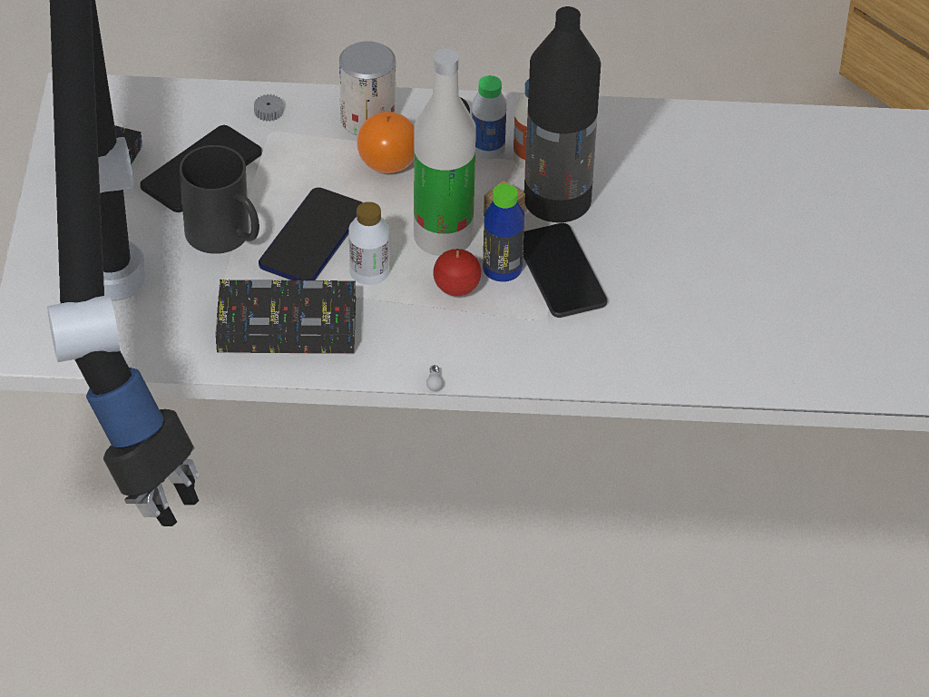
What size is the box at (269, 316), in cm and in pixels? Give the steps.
Physical size: about 16.9 cm
Opposite edges: (217, 316), (355, 317)
Size in pixels = sqrt((355 - 217)^2 + (317 - 316)^2) = 138 px
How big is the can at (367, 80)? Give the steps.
Physical size: about 10.2 cm
Opposite edges: (367, 41), (367, 119)
Size in pixels = 119 - 41 = 78 px
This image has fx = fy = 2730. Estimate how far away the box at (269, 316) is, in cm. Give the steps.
Depth = focal length * physical size / size in pixels = 2730 * 16.9 / 138 = 334.3 cm
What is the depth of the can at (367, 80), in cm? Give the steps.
Depth = focal length * physical size / size in pixels = 2730 * 10.2 / 78 = 357.0 cm
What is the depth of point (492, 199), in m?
3.493
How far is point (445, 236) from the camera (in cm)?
344.9
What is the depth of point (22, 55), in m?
5.030
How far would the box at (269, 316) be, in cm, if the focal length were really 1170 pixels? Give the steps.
Depth = focal length * physical size / size in pixels = 1170 * 16.9 / 138 = 143.3 cm
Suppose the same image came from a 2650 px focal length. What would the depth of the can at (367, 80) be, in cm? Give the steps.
Depth = focal length * physical size / size in pixels = 2650 * 10.2 / 78 = 346.5 cm
